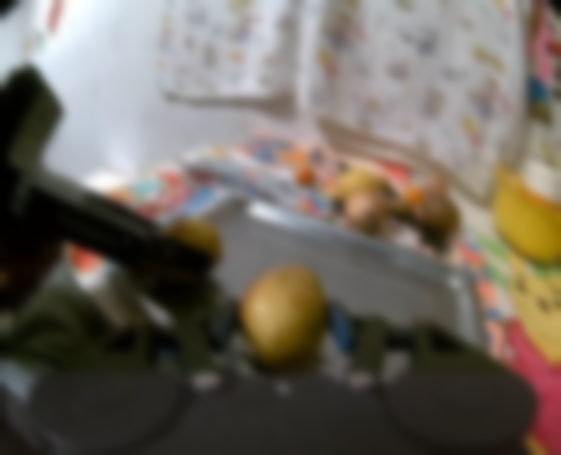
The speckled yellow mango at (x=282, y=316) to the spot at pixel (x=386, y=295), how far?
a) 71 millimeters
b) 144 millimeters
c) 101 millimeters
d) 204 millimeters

b

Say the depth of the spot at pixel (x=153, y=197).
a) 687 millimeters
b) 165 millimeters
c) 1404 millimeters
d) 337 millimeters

d

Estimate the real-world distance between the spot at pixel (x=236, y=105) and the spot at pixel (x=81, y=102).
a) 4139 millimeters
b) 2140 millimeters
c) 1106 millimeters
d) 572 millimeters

c

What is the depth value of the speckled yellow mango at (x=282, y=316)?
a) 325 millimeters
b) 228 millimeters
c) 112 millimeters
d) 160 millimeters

c

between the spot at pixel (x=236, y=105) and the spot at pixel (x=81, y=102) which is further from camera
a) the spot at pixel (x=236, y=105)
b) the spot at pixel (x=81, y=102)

b

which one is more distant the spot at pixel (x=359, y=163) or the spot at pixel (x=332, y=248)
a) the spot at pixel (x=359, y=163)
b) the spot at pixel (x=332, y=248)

a

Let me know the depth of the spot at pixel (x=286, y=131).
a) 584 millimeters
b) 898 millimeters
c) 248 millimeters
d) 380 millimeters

a

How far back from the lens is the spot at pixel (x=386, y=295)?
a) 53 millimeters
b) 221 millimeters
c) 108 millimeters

b

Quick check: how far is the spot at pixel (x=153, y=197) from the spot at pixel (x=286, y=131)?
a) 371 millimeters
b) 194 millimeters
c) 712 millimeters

a

